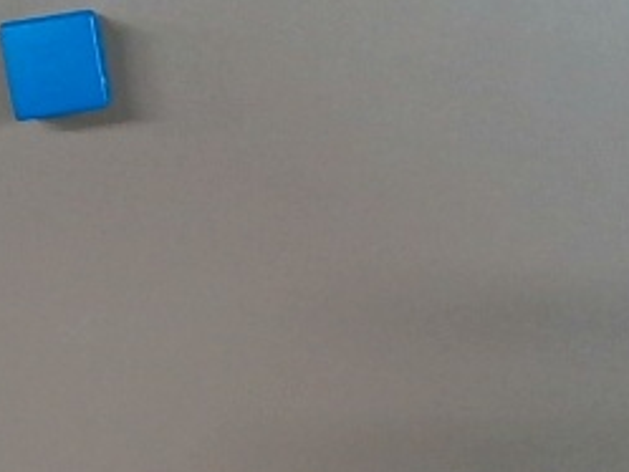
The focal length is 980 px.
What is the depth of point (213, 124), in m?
0.556
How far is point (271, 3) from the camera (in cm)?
53.6
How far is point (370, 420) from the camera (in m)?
0.611
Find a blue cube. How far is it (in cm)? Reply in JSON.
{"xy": [56, 71], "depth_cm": 49.9}
